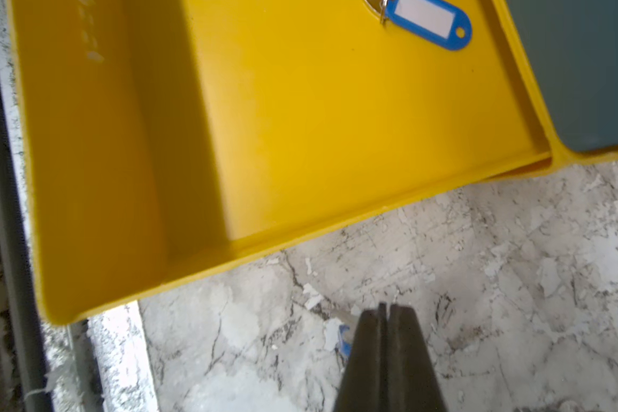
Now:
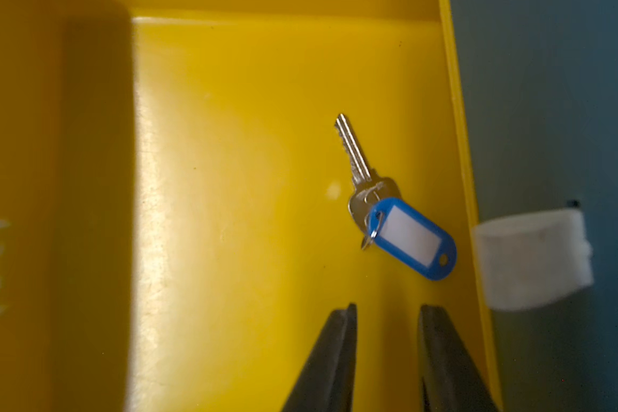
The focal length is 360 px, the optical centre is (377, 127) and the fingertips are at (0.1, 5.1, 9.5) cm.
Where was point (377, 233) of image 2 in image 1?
[393, 12]
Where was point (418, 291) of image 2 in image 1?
[441, 62]
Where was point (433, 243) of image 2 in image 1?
[446, 17]
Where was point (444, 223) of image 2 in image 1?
[454, 0]
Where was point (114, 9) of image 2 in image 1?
out of view
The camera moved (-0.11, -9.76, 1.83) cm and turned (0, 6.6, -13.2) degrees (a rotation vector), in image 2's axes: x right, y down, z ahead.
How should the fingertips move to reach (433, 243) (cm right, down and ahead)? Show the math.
In image 1: (446, 17)
Lens distortion: small, but non-square pixels can throw off triangulation
Depth ≈ 17.1 cm
Right of the camera ≈ 2.6 cm
Down from the camera ≈ 5.1 cm
Offset = (right, down, depth) - fingertips = (2.6, 5.1, 17.1) - (0.1, 5.1, 9.5) = (2.5, 0.0, 7.6) cm
Would closing now pinch that exact spot? no
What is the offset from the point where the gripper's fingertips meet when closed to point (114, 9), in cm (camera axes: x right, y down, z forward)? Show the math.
In image 1: out of view, so can't triangulate
Depth ≈ 14.6 cm
Right of the camera ≈ -10.7 cm
Down from the camera ≈ -4.5 cm
Offset = (right, down, depth) - fingertips = (-10.7, -4.5, 14.6) - (0.1, 5.1, 9.5) = (-10.8, -9.6, 5.1) cm
Would closing now pinch that exact spot? no
